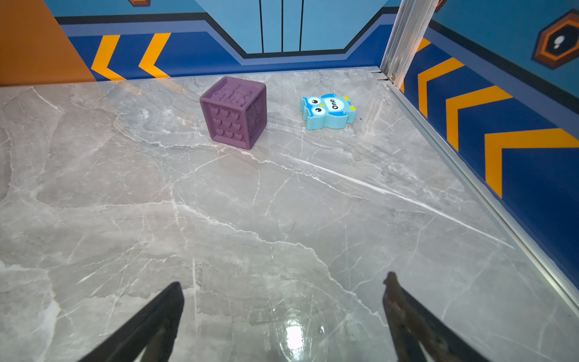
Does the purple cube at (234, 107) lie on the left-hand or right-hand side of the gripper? left
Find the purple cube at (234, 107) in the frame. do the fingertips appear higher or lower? lower
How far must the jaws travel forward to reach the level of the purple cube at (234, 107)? ~157 millimeters
